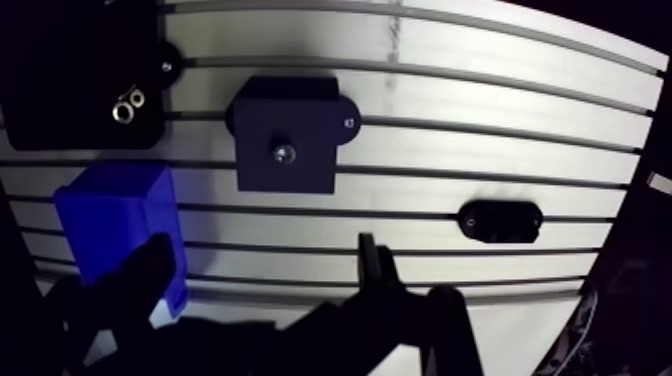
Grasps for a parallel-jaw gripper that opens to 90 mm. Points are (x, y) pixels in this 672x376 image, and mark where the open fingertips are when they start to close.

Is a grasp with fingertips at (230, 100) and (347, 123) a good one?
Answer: Yes

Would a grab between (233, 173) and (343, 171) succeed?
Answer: Yes

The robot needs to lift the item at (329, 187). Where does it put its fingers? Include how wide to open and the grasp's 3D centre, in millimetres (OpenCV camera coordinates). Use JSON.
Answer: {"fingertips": [[230, 135], [346, 138]], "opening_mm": 90, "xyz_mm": [-34, -47, 290]}

